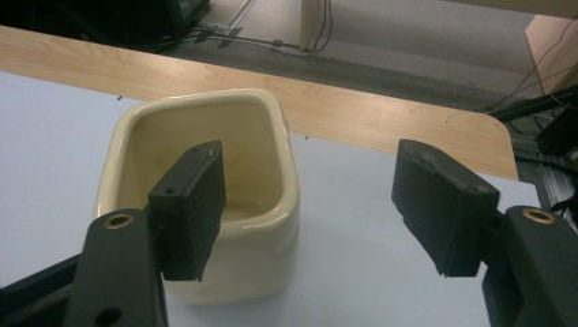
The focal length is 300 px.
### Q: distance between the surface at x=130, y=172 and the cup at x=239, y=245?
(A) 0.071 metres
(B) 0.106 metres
A

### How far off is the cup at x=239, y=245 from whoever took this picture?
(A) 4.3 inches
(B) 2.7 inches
A

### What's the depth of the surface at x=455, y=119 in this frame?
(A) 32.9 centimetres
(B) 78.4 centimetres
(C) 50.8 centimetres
A

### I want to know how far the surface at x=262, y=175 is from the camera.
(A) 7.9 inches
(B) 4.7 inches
A

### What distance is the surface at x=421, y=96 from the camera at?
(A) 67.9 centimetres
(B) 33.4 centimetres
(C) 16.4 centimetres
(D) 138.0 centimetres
D

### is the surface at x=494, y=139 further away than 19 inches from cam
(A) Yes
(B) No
B

